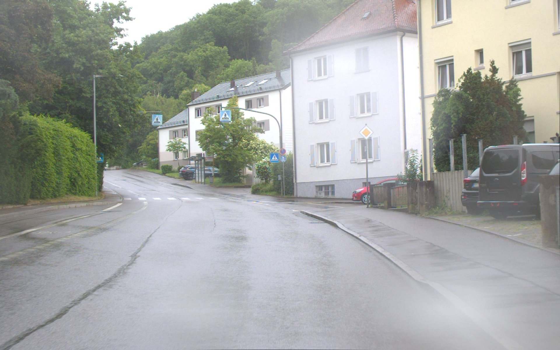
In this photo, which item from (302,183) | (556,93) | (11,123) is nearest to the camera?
(556,93)

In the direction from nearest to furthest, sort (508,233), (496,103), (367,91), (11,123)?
(508,233), (496,103), (11,123), (367,91)

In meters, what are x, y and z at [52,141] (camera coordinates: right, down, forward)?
(-11.11, -1.46, 49.08)

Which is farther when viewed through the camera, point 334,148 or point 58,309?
point 334,148

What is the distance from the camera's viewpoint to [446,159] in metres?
34.4

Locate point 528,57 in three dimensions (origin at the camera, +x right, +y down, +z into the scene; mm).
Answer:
(9315, -4202, 37233)

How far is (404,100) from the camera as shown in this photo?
58.7 metres

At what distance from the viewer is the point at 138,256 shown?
17931mm

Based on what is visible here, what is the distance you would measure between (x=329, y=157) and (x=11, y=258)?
47453mm

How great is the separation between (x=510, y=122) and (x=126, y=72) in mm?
37423

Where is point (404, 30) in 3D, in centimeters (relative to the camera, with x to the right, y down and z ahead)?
(741, -820, 5850)

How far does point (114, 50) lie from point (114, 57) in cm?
681

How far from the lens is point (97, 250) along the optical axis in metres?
19.1

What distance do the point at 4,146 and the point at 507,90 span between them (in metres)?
19.5

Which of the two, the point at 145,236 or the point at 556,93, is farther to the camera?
the point at 556,93

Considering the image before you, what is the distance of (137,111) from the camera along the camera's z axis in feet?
231

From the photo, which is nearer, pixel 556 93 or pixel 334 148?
pixel 556 93

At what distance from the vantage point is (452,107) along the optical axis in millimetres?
33986

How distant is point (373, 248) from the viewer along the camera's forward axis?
19.4m

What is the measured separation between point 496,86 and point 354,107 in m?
28.8

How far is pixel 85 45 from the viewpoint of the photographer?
65249 millimetres

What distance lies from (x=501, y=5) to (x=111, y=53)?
34305 millimetres

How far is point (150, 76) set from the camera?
68.8m
